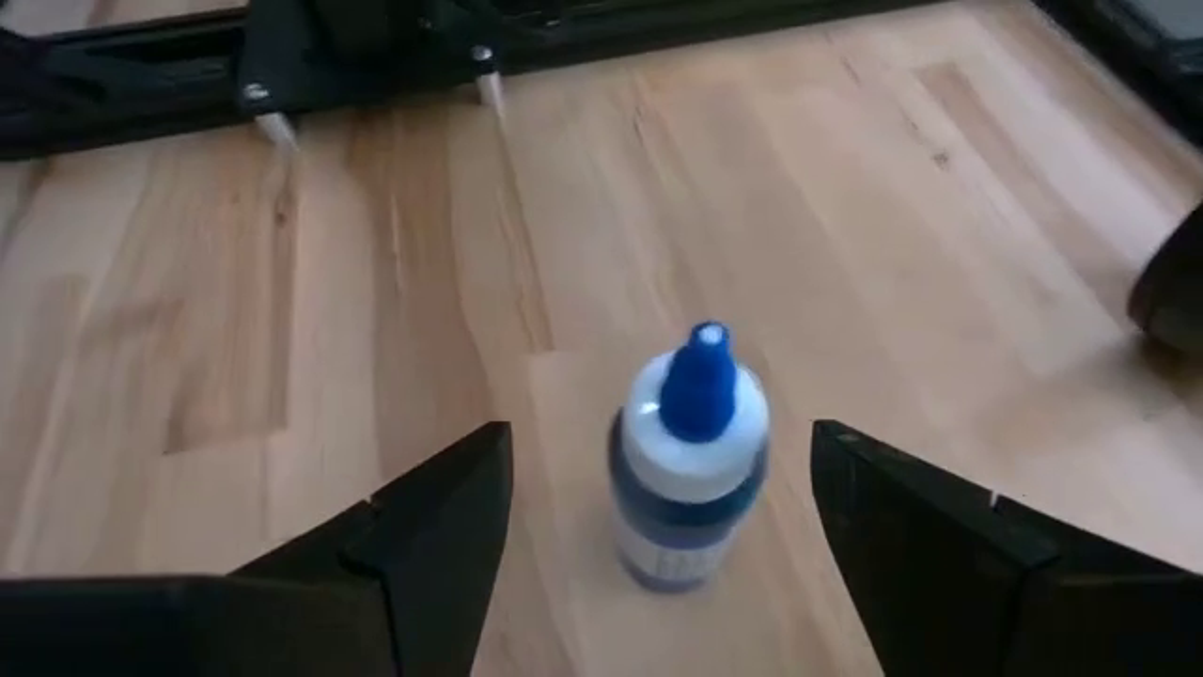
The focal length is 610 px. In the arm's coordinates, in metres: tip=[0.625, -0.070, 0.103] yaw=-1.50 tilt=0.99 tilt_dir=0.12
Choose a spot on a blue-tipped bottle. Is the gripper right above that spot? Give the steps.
Blue-tipped bottle: pixel (687, 478)
Going straight down, the gripper lands at: (673, 454)
Error right in the image ≈ 0.002 m
Error up in the image ≈ -0.003 m
Image right, in the arm's axes = (cos(yaw), sin(yaw)) = (cos(-1.50), sin(-1.50)) = (0.071, -0.997)
Image up, in the arm's axes = (-sin(yaw), cos(yaw)) = (0.997, 0.071)
Move = error right · image right + error up · image up = 0.002 · (0.071, -0.997) + (-0.003) · (0.997, 0.071) = (-0.003, -0.002) m
Goal = tip + move = (0.625, -0.070) + (-0.003, -0.002) = (0.622, -0.072) m
Distance to move = √((-0.003)² + (-0.002)²) = 0.004 m
Lined up (within 0.02 m)? 0.004 < 0.02, so yes
